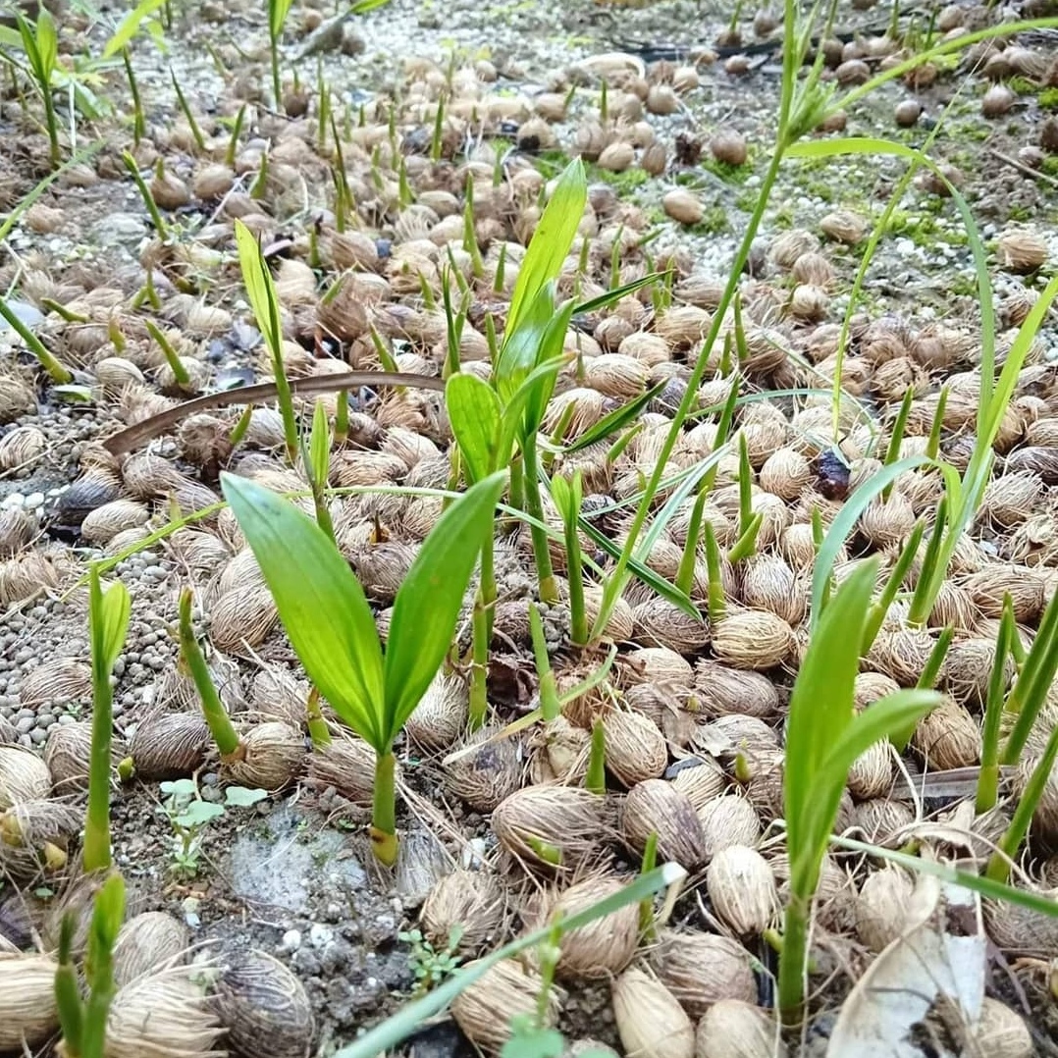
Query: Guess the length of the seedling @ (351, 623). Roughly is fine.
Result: around 0.09 meters
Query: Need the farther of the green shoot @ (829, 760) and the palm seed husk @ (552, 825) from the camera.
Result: The more distant is the palm seed husk.
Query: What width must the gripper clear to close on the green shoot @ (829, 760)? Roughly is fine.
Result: Around 0.03 meters, I'd say.
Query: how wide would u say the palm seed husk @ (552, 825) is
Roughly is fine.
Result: My estimate is 0.02 meters.
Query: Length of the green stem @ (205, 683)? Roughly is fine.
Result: Roughly 0.04 meters.
